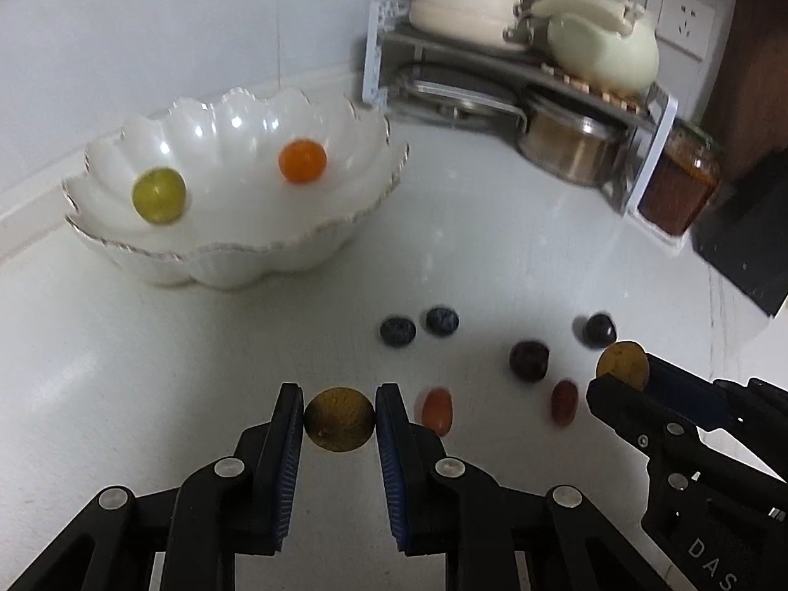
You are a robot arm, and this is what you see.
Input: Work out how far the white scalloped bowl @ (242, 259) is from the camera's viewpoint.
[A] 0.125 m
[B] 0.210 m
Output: [B] 0.210 m
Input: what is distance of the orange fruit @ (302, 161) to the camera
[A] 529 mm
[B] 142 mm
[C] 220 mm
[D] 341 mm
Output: [D] 341 mm
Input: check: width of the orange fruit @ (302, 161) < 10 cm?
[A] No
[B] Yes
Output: [B] Yes
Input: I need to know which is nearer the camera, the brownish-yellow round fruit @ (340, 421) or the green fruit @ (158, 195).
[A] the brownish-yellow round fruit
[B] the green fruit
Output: [A] the brownish-yellow round fruit
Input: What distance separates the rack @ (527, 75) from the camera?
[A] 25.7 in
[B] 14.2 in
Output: [B] 14.2 in
